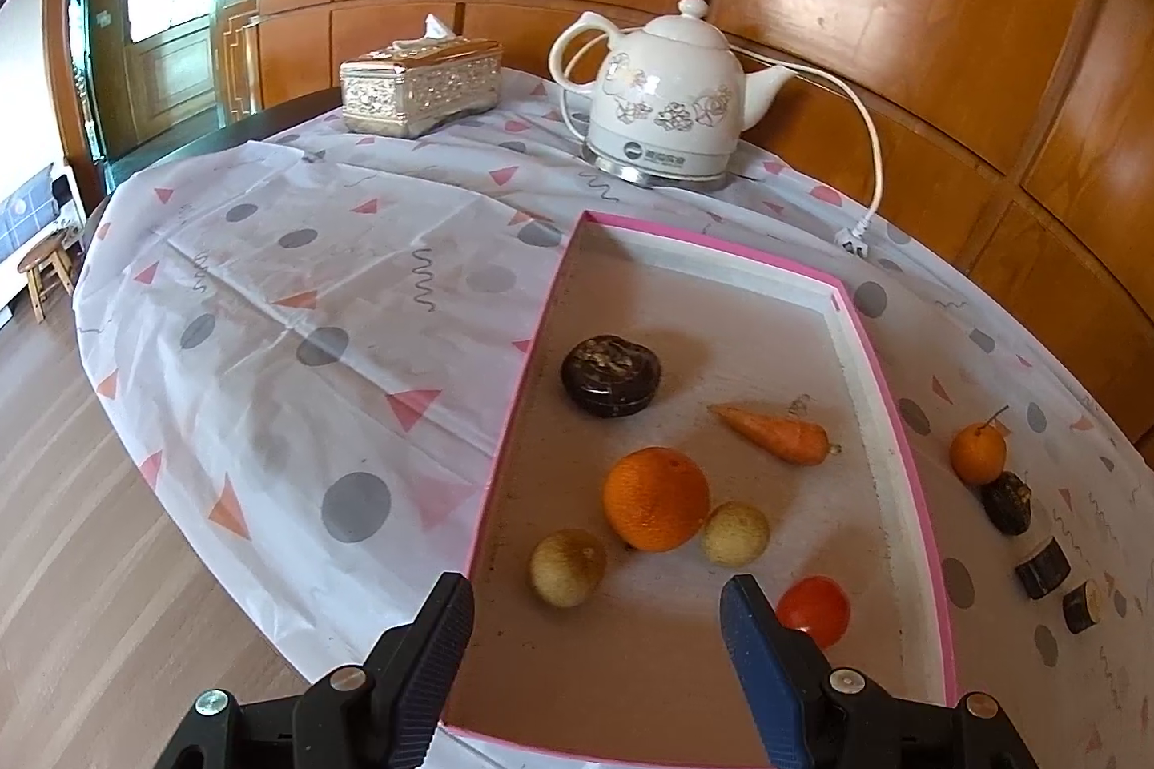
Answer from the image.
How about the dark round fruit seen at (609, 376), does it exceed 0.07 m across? no
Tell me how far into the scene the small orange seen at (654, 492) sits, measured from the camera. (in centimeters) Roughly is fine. ~17 cm
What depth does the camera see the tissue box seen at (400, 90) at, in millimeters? ~380 mm
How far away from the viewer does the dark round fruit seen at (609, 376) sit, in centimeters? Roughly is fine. ~21 cm
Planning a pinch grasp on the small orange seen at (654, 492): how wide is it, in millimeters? ~38 mm
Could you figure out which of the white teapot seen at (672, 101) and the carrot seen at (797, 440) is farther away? the white teapot
